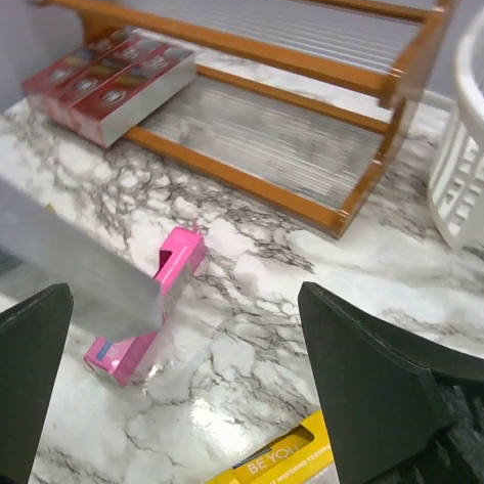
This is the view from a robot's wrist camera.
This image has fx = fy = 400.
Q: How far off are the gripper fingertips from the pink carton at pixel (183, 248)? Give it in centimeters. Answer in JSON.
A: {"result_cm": 24.9}
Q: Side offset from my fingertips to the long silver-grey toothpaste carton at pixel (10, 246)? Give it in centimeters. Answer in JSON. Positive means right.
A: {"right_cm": -8.5}
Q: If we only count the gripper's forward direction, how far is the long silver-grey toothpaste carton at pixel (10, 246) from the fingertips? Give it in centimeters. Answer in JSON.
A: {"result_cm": 4.2}
